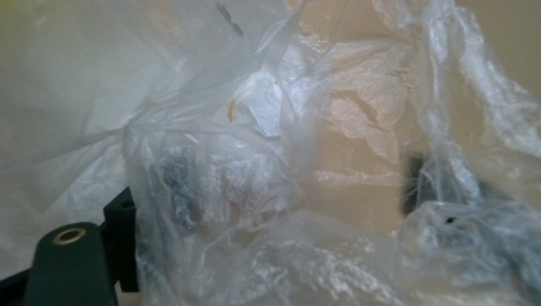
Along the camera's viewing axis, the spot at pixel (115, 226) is 7.7 cm out.
